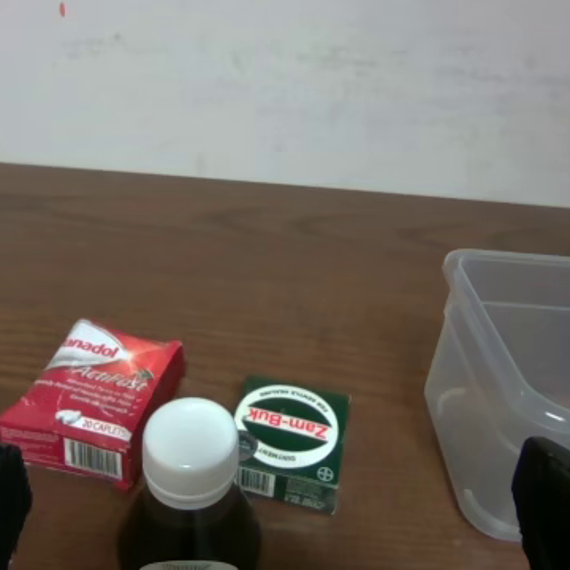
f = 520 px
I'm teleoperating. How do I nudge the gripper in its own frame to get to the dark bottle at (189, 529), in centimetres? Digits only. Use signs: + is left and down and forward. [+2.2, +7.1, +4.3]
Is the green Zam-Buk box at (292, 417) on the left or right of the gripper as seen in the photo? right
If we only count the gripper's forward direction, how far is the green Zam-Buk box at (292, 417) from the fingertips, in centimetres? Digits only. 14.9
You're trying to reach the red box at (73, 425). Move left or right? left
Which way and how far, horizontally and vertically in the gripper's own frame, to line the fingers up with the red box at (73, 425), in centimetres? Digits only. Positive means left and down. [+9.1, +10.1]
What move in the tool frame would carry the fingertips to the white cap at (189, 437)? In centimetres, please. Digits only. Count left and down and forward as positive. [+2.1, +4.0, +5.1]
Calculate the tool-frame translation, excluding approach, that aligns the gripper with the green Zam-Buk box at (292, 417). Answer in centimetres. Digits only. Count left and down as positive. [-1.9, +11.5]
